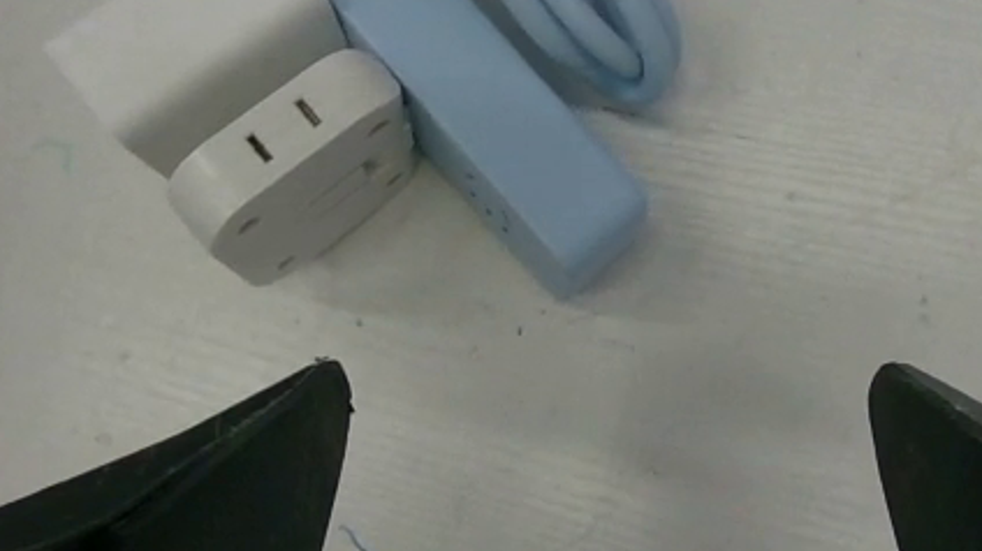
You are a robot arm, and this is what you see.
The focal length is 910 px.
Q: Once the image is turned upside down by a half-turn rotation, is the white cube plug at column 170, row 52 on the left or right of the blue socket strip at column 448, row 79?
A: Right.
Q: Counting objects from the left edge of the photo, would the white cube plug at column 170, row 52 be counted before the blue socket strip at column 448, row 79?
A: Yes.
